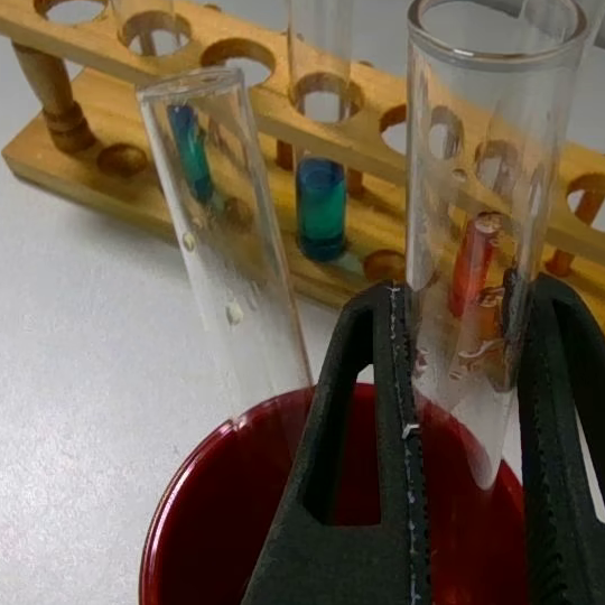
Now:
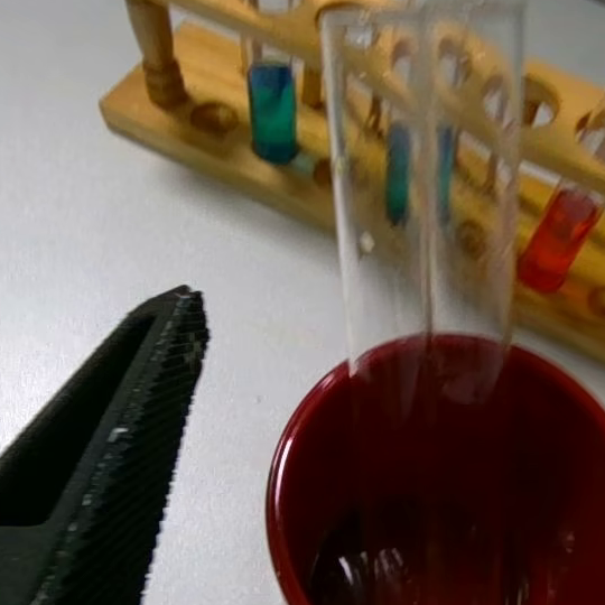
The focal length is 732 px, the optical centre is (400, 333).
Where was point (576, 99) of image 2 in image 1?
[471, 124]
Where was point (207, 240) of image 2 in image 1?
[120, 286]
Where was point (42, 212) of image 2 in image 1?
out of view
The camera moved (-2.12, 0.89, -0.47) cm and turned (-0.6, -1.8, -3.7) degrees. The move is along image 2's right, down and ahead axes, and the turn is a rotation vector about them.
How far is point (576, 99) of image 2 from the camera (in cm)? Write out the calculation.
Match in image 1: (471, 124)
Lens distortion: small
Corrected for the turn = (471, 124) rotated by (0.6, 1.8, 3.7) degrees = (508, 121)
Parallax in x = 508 - 576 = -68 px
Pixels from centre = 508 - 400 = 108 px
Depth = (focal length * move right - pixels from centre * move ahead) / parallax = (732 * (-2.12) - 108 * (-0.47)) / (-68) = (-1551.84 - (-50.76)) / (-68) = -1501.08 / (-68) = 22.1 cm
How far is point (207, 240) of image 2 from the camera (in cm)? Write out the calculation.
Match in image 1: (120, 286)
Lens distortion: small
Corrected for the turn = (120, 286) rotated by (0.6, 1.8, 3.7) degrees = (150, 262)
Parallax in x = 150 - 207 = -57 px
Pixels from centre = 150 - 400 = -250 px
Depth = (focal length * move right - pixels from centre * move ahead) / parallax = (732 * (-2.12) - (-250) * (-0.47)) / (-57) = (-1551.84 - 117.5) / (-57) = -1669.34 / (-57) = 29.3 cm
